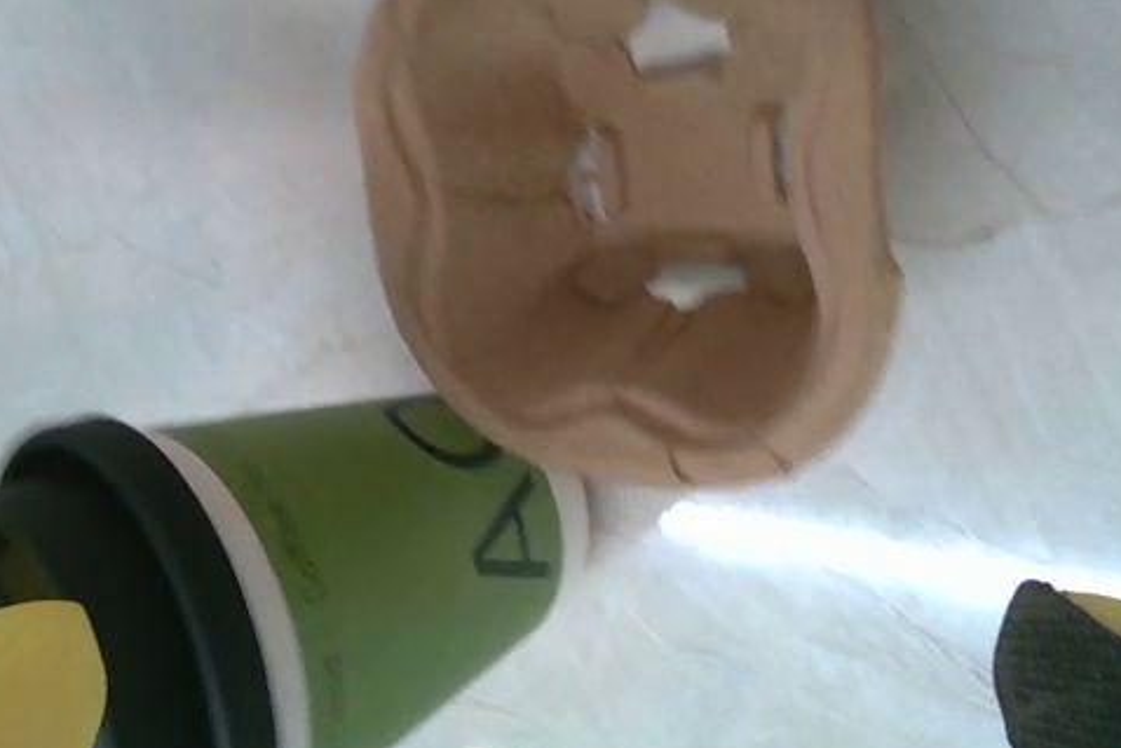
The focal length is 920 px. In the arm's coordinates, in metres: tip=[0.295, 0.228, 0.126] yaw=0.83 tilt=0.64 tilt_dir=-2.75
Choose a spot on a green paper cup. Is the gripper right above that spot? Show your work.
Green paper cup: at (385, 554)
Going straight down, the gripper lands at: (792, 438)
Error right in the image ~ -0.063 m
Error up in the image ~ -0.025 m
Image right, in the arm's axes = (cos(yaw), sin(yaw)) = (cos(0.83), sin(0.83)) = (0.675, 0.738)
Image up, in the arm's axes = (-sin(yaw), cos(yaw)) = (-0.738, 0.675)
Move = error right * image right + error up * image up = -0.063 * (0.675, 0.738) + (-0.025) * (-0.738, 0.675) = (-0.024, -0.063) m
Target = tip + move = (0.295, 0.228) + (-0.024, -0.063) = (0.271, 0.165) m
Distance to move = sqrt((-0.024)**2 + (-0.063)**2) = 0.067 m
Lined up (within 0.02 m)? 0.067 >= 0.02, so no
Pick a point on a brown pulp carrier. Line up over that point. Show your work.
Brown pulp carrier: at (620, 132)
Going straight down, the gripper lands at: (792, 438)
Error right in the image ~ -0.056 m
Error up in the image ~ 0.048 m
Image right, in the arm's axes = (cos(yaw), sin(yaw)) = (cos(0.83), sin(0.83)) = (0.675, 0.738)
Image up, in the arm's axes = (-sin(yaw), cos(yaw)) = (-0.738, 0.675)
Move = error right * image right + error up * image up = -0.056 * (0.675, 0.738) + 0.048 * (-0.738, 0.675) = (-0.073, -0.009) m
Target = tip + move = (0.295, 0.228) + (-0.073, -0.009) = (0.222, 0.219) m
Distance to move = sqrt((-0.073)**2 + (-0.009)**2) = 0.074 m
Lined up to begin with (within 0.02 m)? 0.074 >= 0.02, so no
